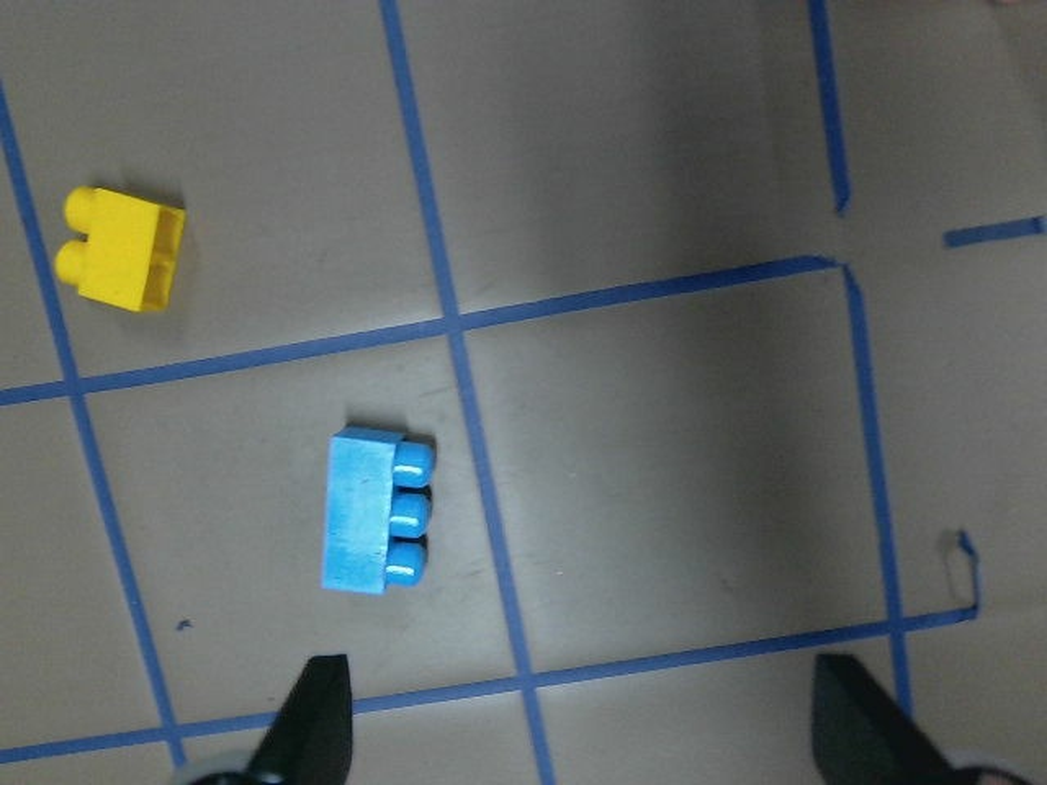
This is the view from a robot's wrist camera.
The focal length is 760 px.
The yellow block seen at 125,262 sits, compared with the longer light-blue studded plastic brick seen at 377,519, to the left in the photo.
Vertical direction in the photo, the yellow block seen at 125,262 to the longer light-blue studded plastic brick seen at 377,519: down.
